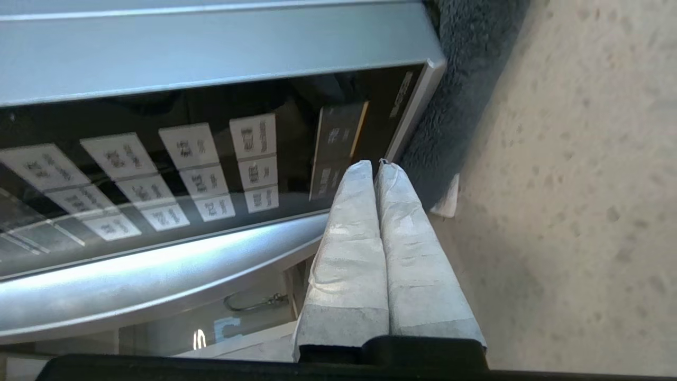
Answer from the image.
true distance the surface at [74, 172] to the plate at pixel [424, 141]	Not in the image
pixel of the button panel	[201, 153]
